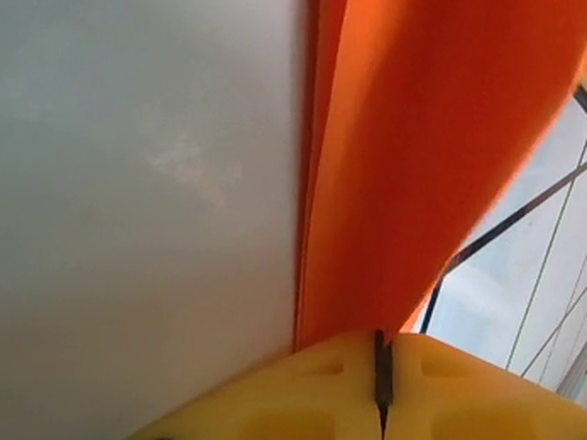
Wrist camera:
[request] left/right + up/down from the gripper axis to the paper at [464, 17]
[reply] You'd move 0.9 cm to the right and 4.8 cm up.
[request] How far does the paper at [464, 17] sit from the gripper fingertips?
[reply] The paper at [464, 17] is 5.0 cm away.
